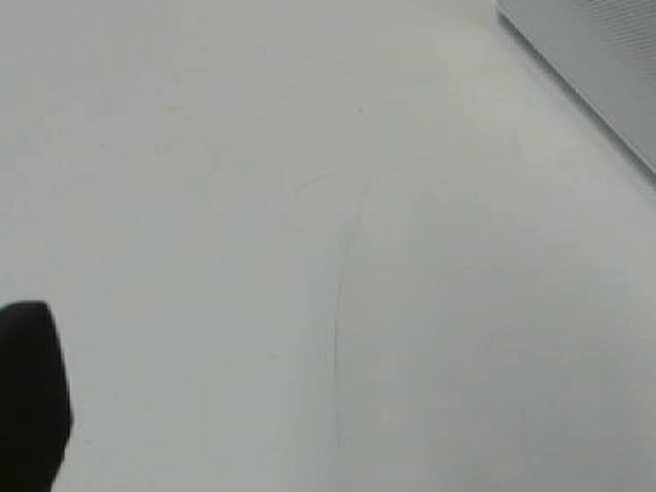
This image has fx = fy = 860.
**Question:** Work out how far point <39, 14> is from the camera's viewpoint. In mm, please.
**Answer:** Roughly 588 millimetres.

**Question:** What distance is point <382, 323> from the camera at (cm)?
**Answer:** Roughly 41.6 centimetres.

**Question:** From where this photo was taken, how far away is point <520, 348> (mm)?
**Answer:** Roughly 400 millimetres.

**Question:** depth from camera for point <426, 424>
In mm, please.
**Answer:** Roughly 384 millimetres.

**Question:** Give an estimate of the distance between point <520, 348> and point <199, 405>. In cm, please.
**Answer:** Roughly 14.8 centimetres.

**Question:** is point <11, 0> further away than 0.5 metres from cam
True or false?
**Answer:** True.

